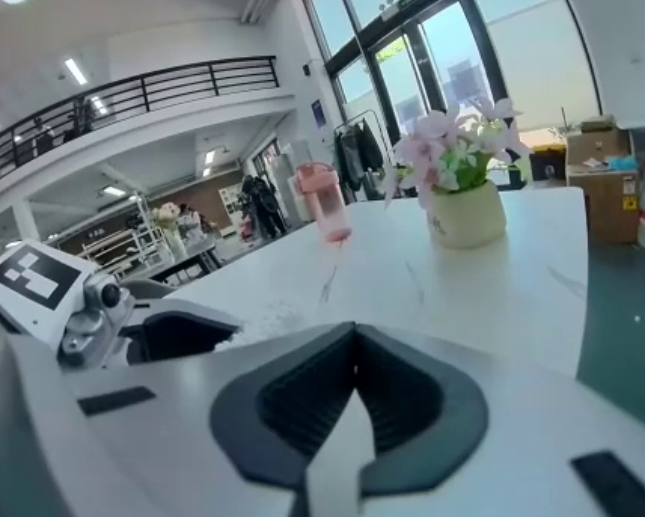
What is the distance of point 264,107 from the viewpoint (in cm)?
354.0

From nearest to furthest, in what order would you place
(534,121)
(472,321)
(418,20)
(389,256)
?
1. (472,321)
2. (389,256)
3. (534,121)
4. (418,20)

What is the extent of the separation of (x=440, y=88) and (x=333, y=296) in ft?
9.326

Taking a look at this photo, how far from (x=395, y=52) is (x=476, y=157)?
3.113m

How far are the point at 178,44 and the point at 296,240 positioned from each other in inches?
185.43

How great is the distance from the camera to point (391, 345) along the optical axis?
8.8 cm

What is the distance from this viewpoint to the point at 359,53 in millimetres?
2341

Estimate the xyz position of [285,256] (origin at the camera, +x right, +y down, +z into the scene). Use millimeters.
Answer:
(-86, -3, 540)

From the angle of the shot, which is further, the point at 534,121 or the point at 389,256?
the point at 534,121

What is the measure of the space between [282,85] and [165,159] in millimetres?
2804

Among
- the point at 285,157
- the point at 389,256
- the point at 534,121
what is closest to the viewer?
the point at 389,256

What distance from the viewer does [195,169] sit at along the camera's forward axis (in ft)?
16.607

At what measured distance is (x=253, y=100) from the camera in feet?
11.146

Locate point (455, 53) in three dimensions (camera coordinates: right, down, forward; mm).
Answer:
(1355, -2127, 1534)

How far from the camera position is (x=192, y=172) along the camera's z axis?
517.3 cm

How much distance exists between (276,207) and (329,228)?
4242 millimetres

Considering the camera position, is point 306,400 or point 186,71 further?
point 186,71

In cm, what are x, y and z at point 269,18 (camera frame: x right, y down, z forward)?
(-121.7, -435.4, 286.4)

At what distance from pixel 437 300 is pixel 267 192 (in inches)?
181.09

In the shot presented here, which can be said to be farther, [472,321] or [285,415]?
[472,321]

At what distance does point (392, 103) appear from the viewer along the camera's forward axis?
98.37 inches

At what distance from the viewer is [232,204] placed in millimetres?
5267

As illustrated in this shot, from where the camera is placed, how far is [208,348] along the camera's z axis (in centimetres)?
19.0
